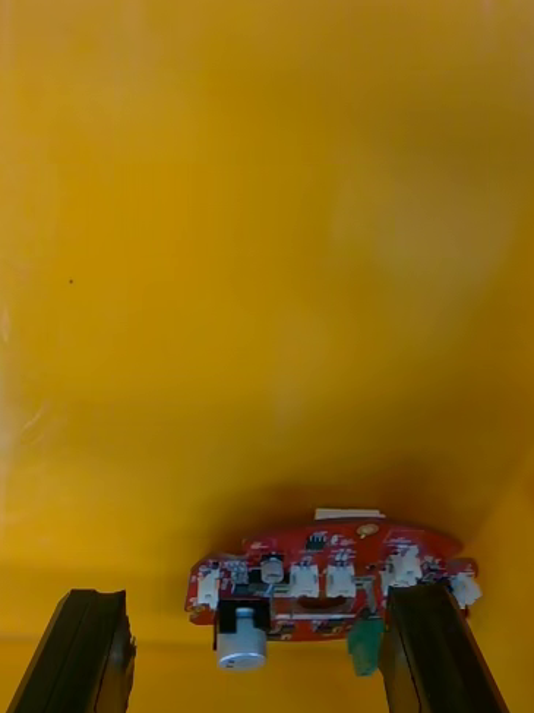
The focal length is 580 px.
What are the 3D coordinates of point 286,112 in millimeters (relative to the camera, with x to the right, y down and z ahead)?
(4, -45, 105)

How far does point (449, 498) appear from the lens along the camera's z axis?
0.178 metres

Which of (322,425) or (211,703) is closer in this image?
(322,425)

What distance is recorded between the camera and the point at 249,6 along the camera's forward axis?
94mm

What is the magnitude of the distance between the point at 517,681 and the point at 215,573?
0.094 m

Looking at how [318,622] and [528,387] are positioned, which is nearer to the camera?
[528,387]

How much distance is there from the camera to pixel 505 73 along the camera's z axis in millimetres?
105

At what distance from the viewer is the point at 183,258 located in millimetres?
121

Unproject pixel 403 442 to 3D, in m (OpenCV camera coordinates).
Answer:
(0.038, 0.024, 0.161)

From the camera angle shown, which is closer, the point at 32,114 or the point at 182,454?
the point at 32,114

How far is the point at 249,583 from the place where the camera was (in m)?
0.176

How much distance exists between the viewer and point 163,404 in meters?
0.144

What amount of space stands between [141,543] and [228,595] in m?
0.031

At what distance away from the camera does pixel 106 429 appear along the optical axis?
0.484 ft

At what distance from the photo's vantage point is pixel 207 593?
6.88 inches

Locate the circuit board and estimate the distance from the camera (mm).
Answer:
(322, 587), 174 mm

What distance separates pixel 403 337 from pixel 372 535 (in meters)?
0.060

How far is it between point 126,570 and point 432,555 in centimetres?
9.5
